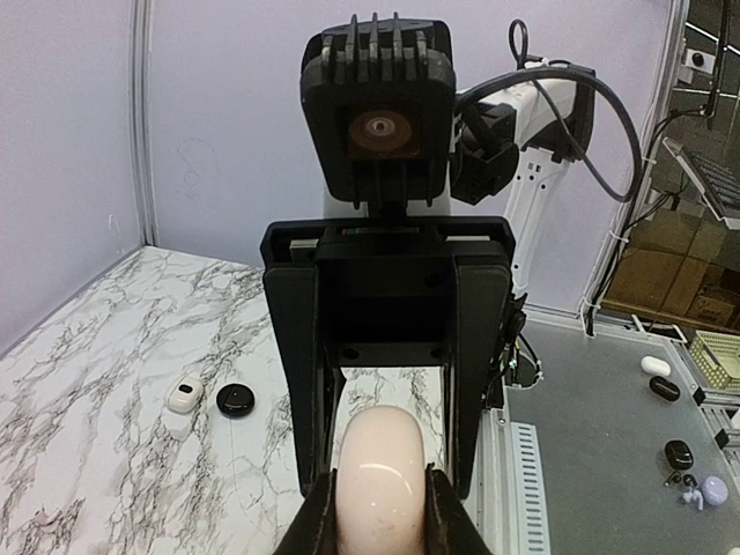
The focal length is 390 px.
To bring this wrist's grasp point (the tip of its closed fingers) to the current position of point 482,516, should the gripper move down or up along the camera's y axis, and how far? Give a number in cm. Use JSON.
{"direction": "down", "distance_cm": 20.4}

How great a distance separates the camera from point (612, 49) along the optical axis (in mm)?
502

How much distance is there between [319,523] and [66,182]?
796mm

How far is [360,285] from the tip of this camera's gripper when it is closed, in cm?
7.7

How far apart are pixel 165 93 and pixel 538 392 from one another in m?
0.918

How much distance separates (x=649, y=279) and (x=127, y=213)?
2.928 m

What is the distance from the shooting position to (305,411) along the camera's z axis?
0.117 meters

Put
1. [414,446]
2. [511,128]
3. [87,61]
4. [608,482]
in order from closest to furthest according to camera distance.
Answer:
[414,446]
[511,128]
[608,482]
[87,61]

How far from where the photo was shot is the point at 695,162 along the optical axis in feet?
1.584

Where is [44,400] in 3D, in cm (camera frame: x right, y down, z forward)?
(-46.8, 16.2, 39.5)

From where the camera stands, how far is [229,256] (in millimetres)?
850

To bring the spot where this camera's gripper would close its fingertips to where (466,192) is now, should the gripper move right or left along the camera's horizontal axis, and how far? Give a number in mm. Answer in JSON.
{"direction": "right", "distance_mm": 58}

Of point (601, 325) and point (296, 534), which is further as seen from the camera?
point (601, 325)

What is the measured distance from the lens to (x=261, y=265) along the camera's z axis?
84.4 centimetres

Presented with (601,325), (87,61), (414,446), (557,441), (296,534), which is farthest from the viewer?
(601,325)

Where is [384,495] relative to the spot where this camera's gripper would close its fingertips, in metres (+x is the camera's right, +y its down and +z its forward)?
(0.001, -0.008, -0.017)

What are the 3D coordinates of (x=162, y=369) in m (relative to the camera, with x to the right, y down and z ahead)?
(-0.310, 0.121, 0.497)

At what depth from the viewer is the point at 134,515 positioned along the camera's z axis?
309 millimetres

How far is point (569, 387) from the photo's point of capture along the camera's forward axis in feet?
1.864

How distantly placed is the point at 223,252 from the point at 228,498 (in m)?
0.611

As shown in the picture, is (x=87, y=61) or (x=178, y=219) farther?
(x=178, y=219)

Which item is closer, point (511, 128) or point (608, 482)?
point (511, 128)

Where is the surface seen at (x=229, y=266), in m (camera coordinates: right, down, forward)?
(-0.305, -0.039, 0.769)

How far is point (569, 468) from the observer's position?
432 mm

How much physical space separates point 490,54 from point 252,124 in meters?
0.462

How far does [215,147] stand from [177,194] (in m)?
0.161

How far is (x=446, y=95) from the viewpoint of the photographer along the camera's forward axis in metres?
0.086
